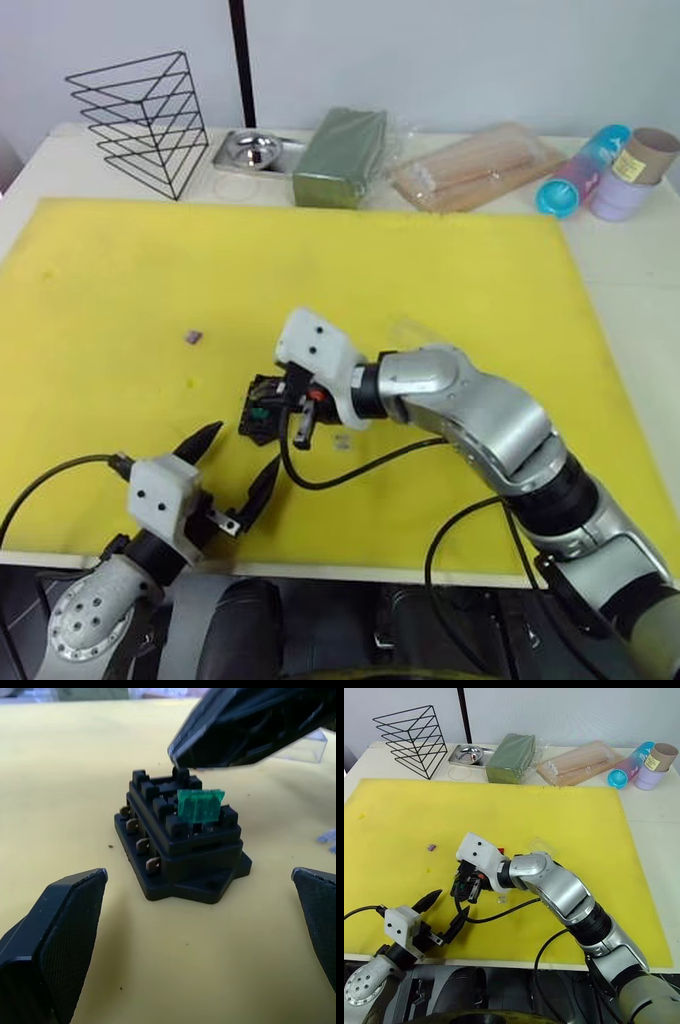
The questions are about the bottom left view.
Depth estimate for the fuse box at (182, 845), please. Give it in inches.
I'd estimate 4.3 inches.

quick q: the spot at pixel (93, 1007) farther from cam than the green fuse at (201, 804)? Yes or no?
no

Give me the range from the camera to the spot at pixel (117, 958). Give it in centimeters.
Approximately 9.7 centimeters.

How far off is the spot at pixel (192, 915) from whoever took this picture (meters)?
It's roughly 0.114 meters from the lens.

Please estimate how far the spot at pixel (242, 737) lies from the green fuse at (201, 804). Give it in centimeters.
About 2.8 centimeters, straight-line.

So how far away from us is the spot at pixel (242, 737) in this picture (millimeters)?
It's 92 millimeters away.

